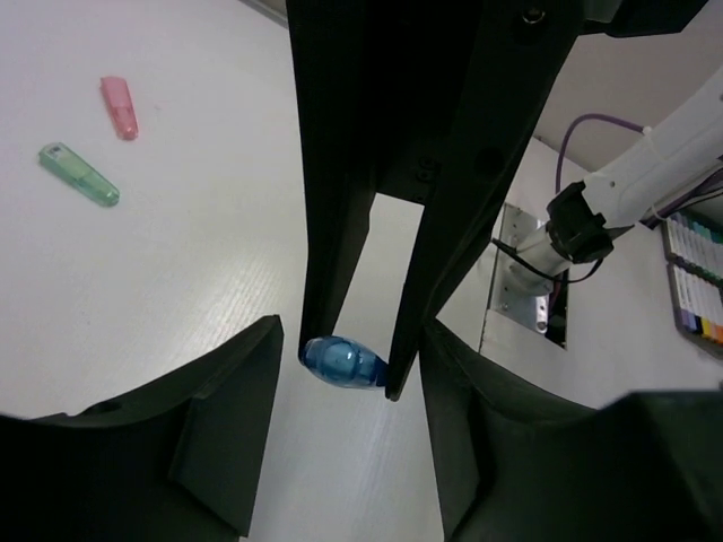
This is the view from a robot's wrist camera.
Determine how far the end effector tips are from the blue knob at (x=345, y=364). (Unit: cm)
3.6

